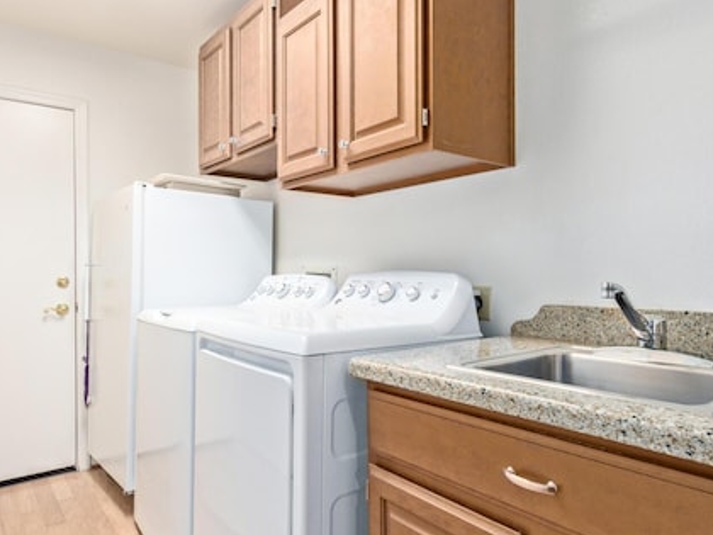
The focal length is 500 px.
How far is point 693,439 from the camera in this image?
1.97 ft

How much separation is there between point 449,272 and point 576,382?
0.59 meters

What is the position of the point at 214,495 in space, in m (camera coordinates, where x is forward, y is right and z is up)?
(1.45, -0.41, -0.67)

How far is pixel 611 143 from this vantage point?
130cm

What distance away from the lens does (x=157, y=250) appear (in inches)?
88.3

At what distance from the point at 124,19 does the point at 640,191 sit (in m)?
2.52

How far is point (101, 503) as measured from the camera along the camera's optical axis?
7.73 feet

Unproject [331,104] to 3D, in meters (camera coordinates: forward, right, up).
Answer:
(1.63, -0.08, 0.52)

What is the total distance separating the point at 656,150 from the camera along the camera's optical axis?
1223 mm

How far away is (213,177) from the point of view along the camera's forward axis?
2.94m

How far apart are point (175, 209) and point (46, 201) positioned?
0.92 metres

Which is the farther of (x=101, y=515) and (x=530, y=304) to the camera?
(x=101, y=515)

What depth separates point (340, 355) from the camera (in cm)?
119

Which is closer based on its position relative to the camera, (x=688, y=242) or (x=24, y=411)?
(x=688, y=242)

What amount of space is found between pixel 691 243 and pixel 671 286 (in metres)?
0.11

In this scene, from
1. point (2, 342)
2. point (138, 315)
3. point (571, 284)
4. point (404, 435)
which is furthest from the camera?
point (2, 342)

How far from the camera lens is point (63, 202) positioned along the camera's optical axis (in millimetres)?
2746

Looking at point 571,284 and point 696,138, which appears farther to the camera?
point 571,284

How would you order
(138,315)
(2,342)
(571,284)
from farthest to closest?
(2,342) > (138,315) > (571,284)

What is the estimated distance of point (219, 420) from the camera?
4.68 ft

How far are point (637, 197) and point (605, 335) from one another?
0.35 m

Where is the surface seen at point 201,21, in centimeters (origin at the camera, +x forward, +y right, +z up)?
(257, -79, 125)

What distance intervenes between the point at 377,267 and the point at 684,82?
1.16 meters
